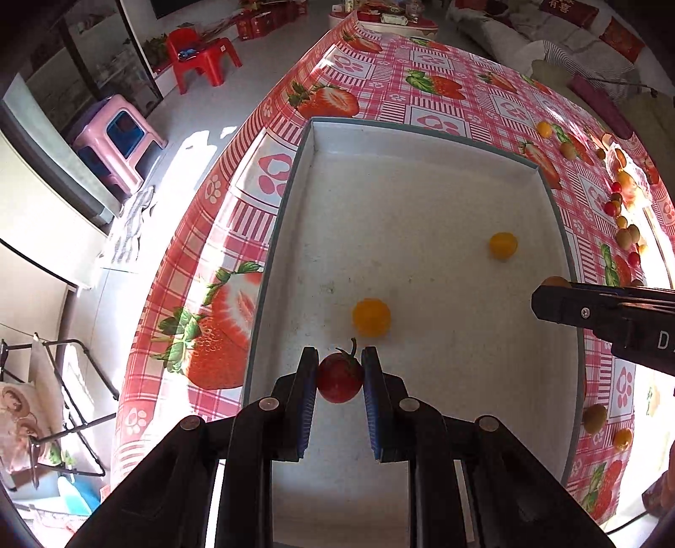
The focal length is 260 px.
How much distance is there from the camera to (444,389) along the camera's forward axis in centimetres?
14.1

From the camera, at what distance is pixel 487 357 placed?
14.7 cm

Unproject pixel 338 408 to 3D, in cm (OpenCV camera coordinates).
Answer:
(-0.1, 7.0, 13.9)

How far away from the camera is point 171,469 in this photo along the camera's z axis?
47 millimetres

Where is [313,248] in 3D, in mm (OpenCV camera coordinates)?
(-18, -26, 173)

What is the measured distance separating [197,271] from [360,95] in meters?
0.263

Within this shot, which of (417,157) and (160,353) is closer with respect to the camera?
(160,353)

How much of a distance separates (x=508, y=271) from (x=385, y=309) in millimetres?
107

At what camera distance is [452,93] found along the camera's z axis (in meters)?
0.257

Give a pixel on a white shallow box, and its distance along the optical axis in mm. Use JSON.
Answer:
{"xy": [320, 140], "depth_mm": 193}

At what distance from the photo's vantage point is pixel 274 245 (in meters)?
0.139

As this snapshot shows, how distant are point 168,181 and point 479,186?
1.225 m

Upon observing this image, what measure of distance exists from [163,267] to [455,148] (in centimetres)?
22.6

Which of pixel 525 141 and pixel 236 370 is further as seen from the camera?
pixel 525 141

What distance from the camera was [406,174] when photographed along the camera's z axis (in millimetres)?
196

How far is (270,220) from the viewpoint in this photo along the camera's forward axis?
0.587ft

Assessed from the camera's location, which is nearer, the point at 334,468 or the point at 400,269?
the point at 334,468

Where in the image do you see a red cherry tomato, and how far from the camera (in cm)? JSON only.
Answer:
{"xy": [341, 377], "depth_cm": 10.9}

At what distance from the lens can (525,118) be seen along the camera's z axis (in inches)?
9.79
